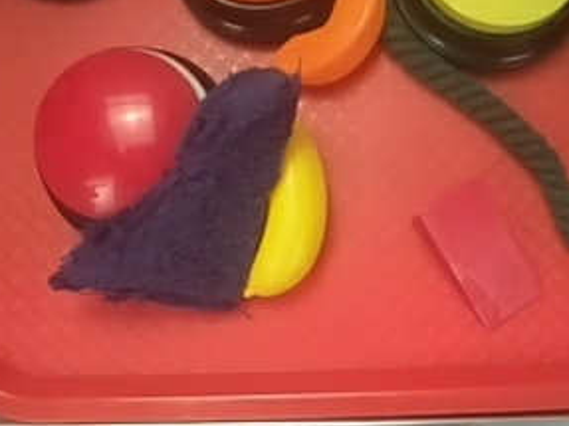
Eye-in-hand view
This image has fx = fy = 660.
What distance is the red wedge block at pixel (480, 246) from the camera at? (Unit: centimeters) Round it. Use a full sentence. The range from the camera to the red wedge block at pixel (480, 246) is 27 centimeters.
Quick one: depth of the red button at pixel (115, 131)? (Unit: centimeters) Round it. Use a full sentence. The range from the camera to the red button at pixel (115, 131) is 27 centimeters.
does the purple cloth at pixel (187, 211) sit further than 44 centimeters away from the lens
Write 1 for yes and 0 for no. 0
